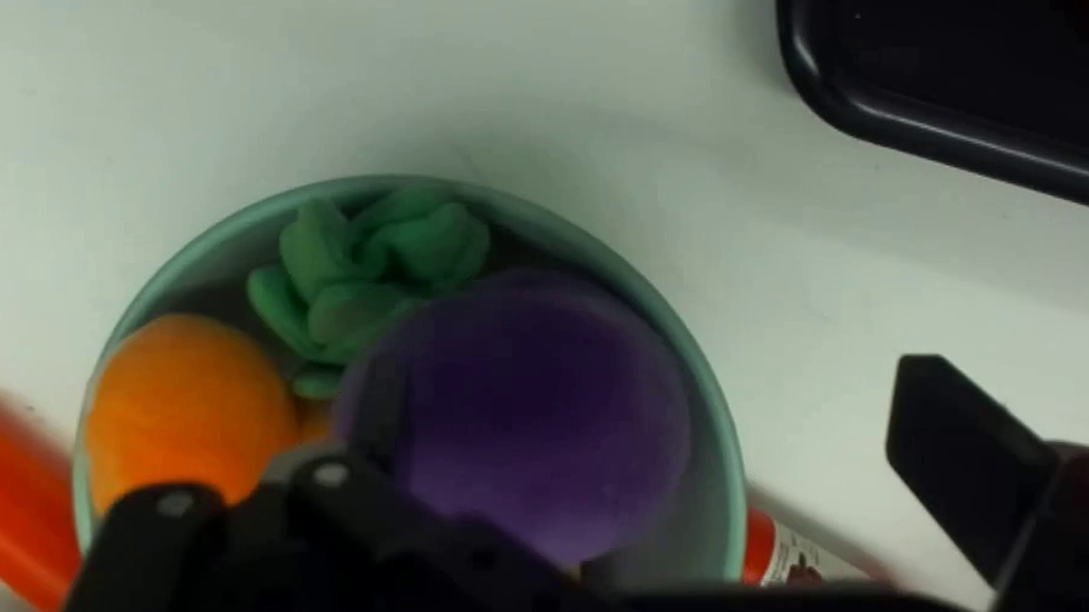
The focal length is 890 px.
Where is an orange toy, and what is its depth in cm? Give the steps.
Position in the image: (189, 423)
Edges: (86, 417), (292, 402)
Span in pixels = √((292 - 86)² + (417 - 402)²) = 207 px
Real span ≈ 5.1 cm
Depth = focal length · real span / span in pixels = 890 · 5.1 / 207 = 21.9 cm
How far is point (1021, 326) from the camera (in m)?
0.28
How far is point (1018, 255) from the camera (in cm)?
27.9
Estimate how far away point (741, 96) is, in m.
0.28
